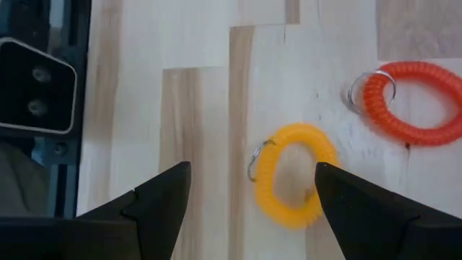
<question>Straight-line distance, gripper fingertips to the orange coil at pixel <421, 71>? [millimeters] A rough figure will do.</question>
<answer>107 millimeters away.</answer>
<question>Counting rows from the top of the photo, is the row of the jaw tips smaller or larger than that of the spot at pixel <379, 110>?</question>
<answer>The row number is larger for the jaw tips.</answer>
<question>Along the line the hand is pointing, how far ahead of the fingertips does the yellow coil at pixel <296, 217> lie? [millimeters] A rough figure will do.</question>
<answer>Close to 8 millimeters.</answer>
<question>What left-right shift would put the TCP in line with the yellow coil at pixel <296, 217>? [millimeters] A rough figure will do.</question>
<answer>I'd say 25 millimeters right.</answer>
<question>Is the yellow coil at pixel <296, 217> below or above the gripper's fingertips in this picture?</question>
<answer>In the picture, the yellow coil at pixel <296, 217> is below the gripper's fingertips.</answer>
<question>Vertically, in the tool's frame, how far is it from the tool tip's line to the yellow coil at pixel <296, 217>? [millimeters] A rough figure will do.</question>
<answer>You need 34 millimeters down.</answer>
